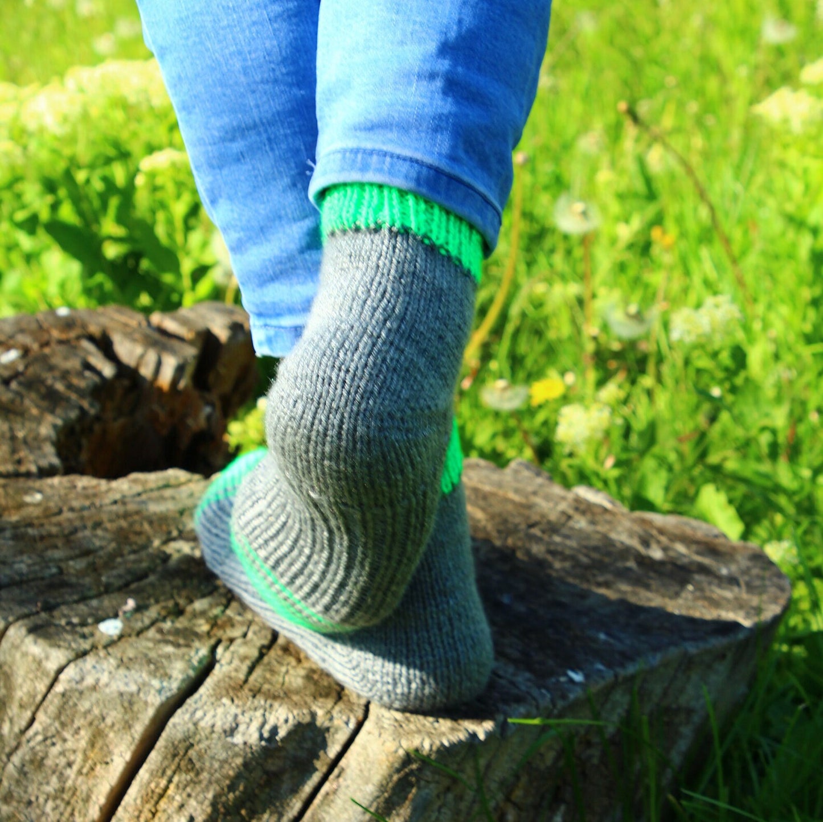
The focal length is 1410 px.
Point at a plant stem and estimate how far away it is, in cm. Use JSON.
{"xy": [698, 189], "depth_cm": 135.7}
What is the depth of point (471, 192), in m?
0.763
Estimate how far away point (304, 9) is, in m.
0.813
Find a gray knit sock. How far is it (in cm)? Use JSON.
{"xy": [357, 431], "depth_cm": 75.7}
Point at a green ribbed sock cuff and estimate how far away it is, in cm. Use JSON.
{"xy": [401, 219], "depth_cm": 75.9}
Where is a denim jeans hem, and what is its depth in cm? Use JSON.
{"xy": [410, 183], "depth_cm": 74.8}
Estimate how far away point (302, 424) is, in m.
0.761
